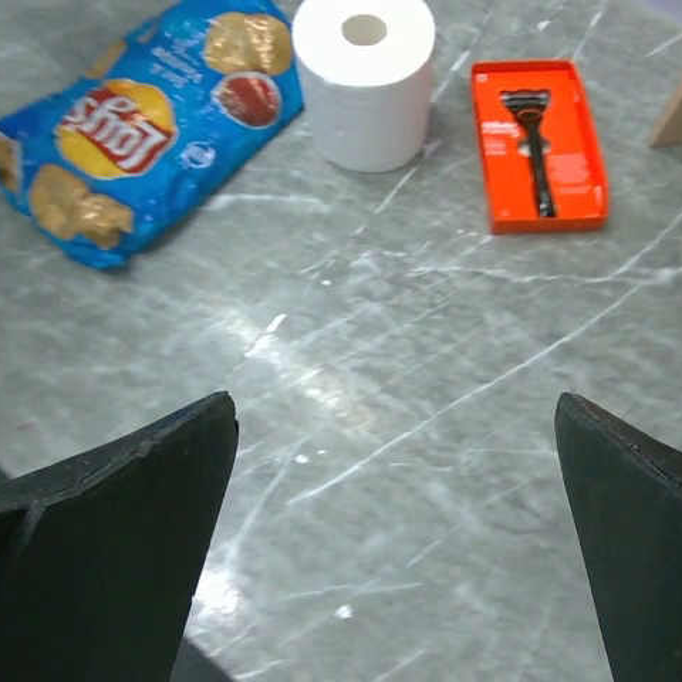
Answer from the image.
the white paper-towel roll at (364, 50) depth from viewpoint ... 0.41 meters
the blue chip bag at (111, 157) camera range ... 0.46 meters
